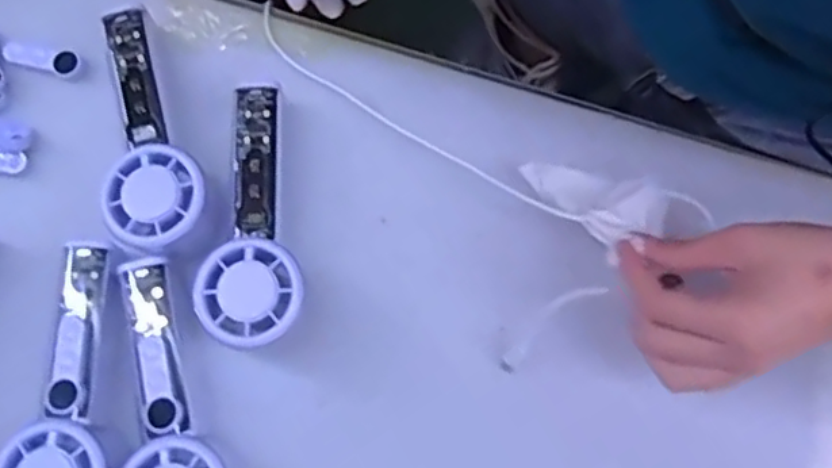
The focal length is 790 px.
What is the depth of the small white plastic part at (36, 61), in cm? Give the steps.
Edges: (1, 53), (81, 65)
Real span ~ 5.2 cm
Span in pixels = sqrt((81 - 1)**2 + (65 - 53)**2) = 81 px
Distance from the camera = focal length * real span / span in pixels = 790 * 5.2 / 81 = 50.7 cm
